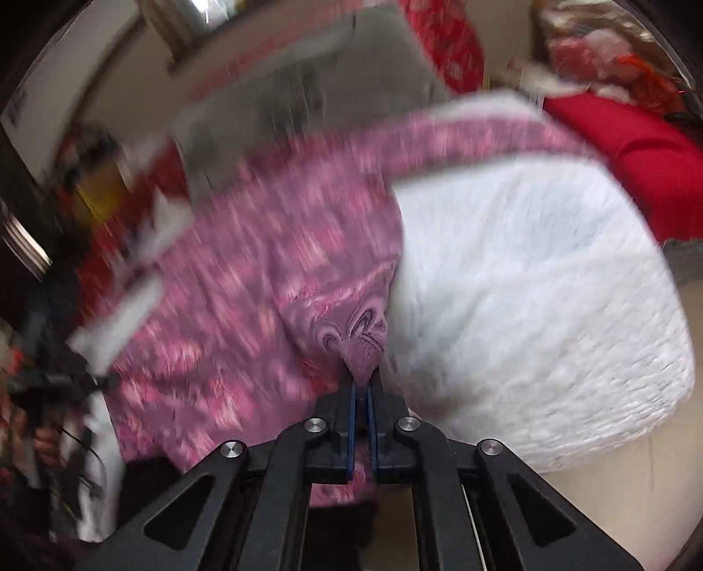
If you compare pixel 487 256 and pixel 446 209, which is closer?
pixel 487 256

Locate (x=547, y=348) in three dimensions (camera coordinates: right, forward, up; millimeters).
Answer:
(139, 158, -35)

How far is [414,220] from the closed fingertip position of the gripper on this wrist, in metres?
0.18

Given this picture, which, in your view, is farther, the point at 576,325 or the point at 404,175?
the point at 404,175

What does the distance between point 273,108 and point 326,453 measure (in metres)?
0.59

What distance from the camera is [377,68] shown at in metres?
0.36

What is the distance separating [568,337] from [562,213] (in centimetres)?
12.0

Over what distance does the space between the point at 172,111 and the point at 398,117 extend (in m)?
0.87

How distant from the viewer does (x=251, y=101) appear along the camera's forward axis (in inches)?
16.79

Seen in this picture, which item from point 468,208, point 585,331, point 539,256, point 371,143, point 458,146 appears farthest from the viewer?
point 371,143

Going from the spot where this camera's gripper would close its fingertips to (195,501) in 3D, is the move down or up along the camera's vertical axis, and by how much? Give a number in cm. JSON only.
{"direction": "down", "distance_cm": 1.7}

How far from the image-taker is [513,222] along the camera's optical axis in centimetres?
20.6

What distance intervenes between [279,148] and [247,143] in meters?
0.09

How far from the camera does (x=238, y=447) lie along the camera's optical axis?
0.216 feet

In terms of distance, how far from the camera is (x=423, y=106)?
0.41 m

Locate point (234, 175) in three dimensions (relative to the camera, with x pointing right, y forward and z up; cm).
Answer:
(-26.1, 49.5, 26.7)

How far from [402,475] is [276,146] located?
56.3 cm

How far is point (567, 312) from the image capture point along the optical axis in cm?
15.7

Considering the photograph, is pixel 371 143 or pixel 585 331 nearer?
pixel 585 331

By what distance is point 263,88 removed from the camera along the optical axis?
0.41 metres

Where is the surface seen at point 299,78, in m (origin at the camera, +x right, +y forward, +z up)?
(-0.110, 0.390, 0.436)

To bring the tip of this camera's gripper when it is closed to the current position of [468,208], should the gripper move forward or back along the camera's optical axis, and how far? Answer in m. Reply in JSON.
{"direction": "forward", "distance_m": 0.104}

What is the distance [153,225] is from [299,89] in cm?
70.1

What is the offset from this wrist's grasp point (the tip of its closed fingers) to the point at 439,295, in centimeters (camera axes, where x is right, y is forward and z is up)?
(6.4, 7.7, 4.0)

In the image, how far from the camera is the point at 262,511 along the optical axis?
43 mm

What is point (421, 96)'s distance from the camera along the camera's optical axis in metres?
0.39

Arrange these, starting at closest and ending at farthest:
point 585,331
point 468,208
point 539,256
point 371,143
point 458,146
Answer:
point 585,331
point 539,256
point 468,208
point 458,146
point 371,143
